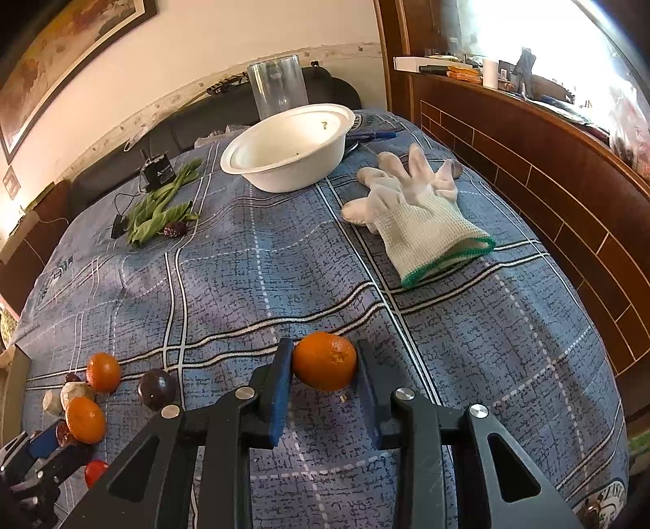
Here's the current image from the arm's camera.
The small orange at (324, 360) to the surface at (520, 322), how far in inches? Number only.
4.4
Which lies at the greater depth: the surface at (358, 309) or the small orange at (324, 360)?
surface at (358, 309)
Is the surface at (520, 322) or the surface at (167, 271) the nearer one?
surface at (520, 322)
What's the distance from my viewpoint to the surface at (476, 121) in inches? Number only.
15.8
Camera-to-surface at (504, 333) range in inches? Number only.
4.2
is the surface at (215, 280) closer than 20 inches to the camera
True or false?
True
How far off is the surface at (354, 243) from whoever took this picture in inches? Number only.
6.6
